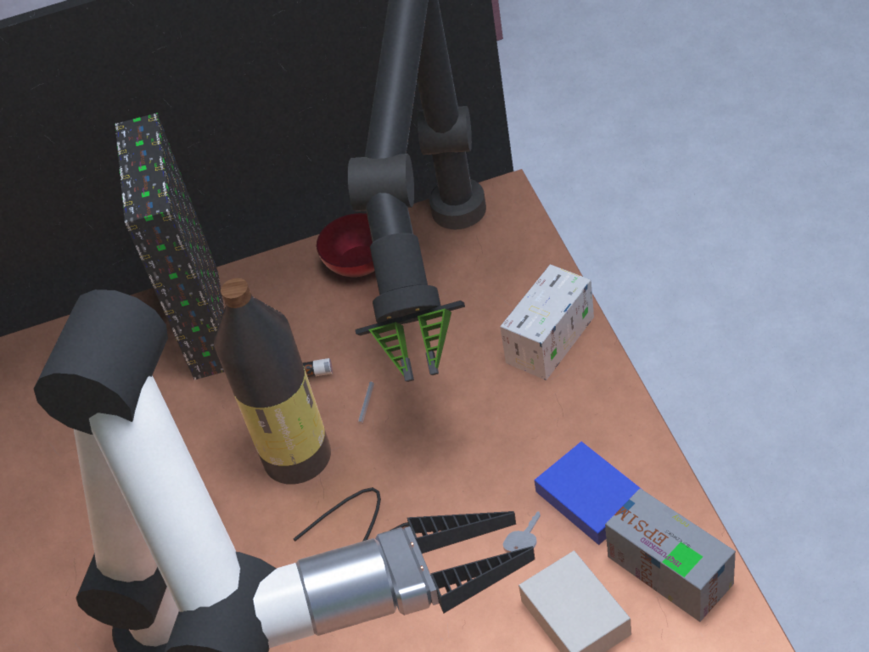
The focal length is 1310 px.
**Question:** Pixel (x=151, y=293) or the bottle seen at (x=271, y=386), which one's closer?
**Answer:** The bottle seen at (x=271, y=386)

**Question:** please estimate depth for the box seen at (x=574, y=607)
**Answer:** About 1.41 metres

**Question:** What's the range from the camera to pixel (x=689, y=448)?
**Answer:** About 2.36 metres

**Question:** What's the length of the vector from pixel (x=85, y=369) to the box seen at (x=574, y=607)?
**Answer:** About 0.62 metres

